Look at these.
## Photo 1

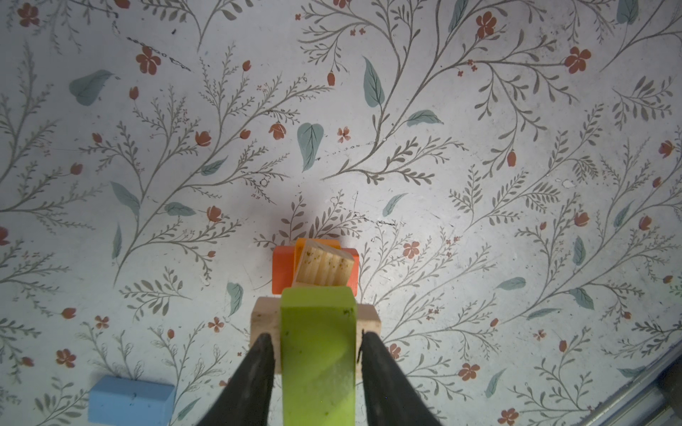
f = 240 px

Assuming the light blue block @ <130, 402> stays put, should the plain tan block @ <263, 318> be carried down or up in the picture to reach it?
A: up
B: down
B
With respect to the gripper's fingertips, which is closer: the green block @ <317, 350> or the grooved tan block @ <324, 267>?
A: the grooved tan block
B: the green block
B
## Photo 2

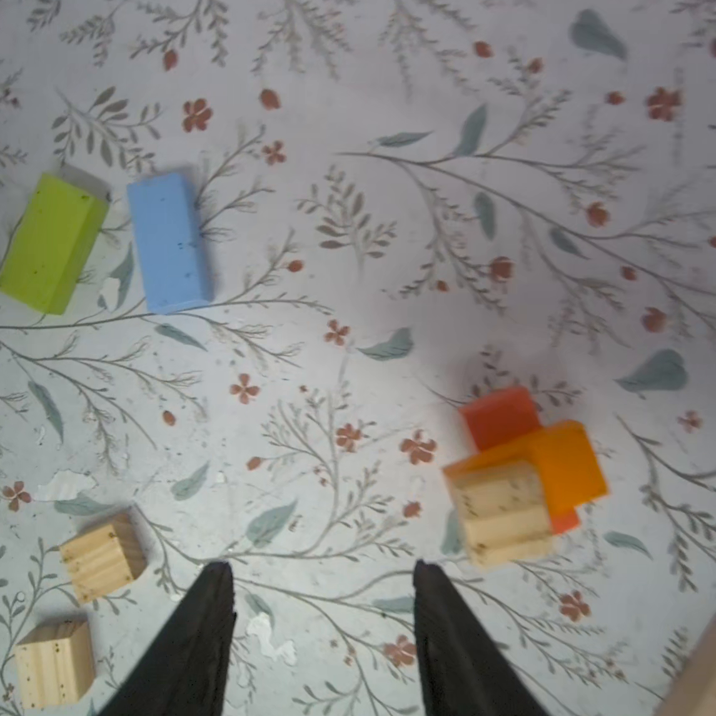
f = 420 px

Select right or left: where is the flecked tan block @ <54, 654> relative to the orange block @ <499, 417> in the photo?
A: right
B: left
B
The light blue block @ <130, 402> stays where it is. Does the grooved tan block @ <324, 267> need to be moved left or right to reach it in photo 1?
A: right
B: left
B
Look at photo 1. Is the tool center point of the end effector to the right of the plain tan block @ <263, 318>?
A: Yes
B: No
A
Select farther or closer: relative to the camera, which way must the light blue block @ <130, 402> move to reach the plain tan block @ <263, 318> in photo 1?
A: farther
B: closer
B
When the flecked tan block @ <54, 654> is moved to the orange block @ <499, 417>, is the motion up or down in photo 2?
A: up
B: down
A
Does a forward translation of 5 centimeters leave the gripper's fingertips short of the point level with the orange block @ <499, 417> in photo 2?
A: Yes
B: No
A
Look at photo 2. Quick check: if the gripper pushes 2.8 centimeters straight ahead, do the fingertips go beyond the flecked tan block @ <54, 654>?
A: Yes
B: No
B
